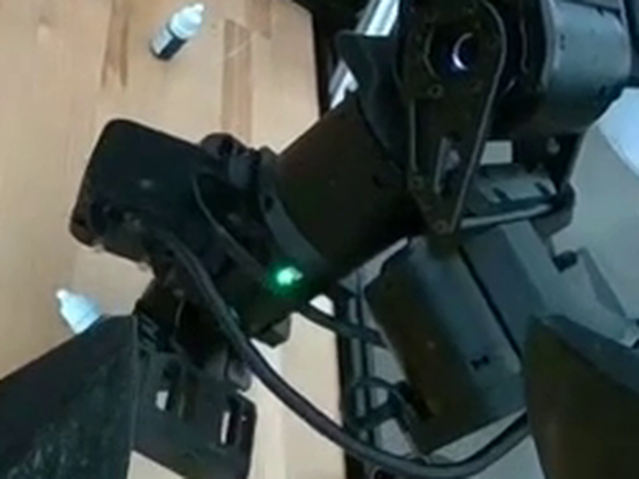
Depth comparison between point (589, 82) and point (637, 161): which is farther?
Point (637, 161)
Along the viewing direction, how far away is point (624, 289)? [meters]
Approx. 2.580 meters
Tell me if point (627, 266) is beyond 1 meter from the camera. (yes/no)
Yes
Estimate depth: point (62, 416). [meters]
Approx. 0.070 meters
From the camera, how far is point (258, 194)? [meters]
Approx. 0.323 meters
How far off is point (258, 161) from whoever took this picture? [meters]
Approx. 0.336 meters
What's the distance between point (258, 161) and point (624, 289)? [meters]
Approx. 2.439 meters
